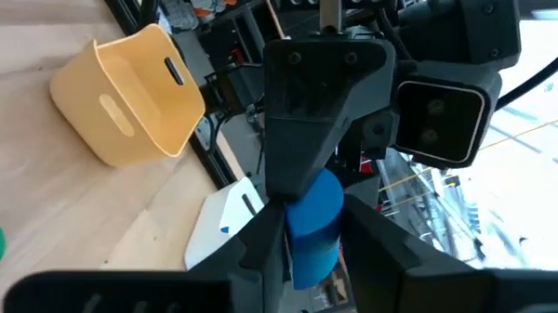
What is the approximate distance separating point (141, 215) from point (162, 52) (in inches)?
9.61

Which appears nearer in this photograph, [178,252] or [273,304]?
[273,304]

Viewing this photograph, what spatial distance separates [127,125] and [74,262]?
0.135 meters

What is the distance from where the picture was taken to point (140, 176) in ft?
1.296

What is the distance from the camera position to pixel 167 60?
459 mm

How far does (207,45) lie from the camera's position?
3455 millimetres

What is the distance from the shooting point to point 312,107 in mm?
124

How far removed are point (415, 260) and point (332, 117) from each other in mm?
67

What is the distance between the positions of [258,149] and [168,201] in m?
3.581

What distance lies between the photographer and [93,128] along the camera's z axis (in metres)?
0.309

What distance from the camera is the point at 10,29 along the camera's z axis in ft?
0.957

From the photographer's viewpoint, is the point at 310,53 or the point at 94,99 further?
the point at 94,99

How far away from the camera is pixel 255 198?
22.66 inches

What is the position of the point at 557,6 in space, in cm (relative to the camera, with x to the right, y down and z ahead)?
(215.2, -115.8, 233.0)

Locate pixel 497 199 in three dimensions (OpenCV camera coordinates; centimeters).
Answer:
(273.9, 53.7, 375.3)

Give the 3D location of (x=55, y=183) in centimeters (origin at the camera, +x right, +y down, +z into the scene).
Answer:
(-20.8, 2.5, 27.6)

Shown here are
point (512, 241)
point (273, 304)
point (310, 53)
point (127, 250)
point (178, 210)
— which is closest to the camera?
point (273, 304)

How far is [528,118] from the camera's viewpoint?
3372 millimetres

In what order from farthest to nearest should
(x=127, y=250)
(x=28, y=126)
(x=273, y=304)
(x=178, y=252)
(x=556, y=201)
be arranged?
(x=556, y=201) > (x=178, y=252) > (x=127, y=250) > (x=28, y=126) > (x=273, y=304)

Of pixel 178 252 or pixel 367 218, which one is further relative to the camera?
pixel 178 252

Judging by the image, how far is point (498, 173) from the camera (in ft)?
12.092

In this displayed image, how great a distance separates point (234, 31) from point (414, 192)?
3.306 metres

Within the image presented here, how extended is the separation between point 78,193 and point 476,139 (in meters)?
0.335
